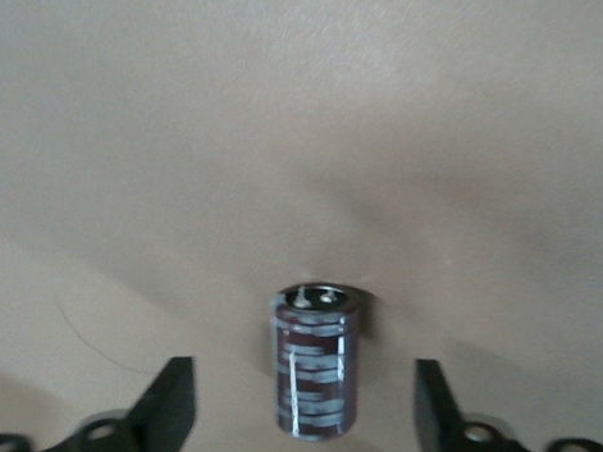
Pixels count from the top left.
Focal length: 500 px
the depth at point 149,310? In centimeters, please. 20.5 cm.
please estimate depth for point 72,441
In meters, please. 0.114 m.
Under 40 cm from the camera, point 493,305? Yep.
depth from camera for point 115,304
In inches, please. 8.2 in.
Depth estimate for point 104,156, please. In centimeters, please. 19.2 cm.
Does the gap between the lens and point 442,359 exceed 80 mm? Yep.
